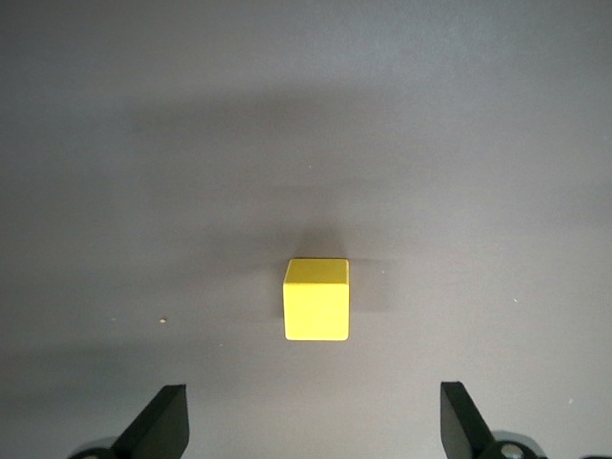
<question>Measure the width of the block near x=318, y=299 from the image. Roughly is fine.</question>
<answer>5cm wide.</answer>
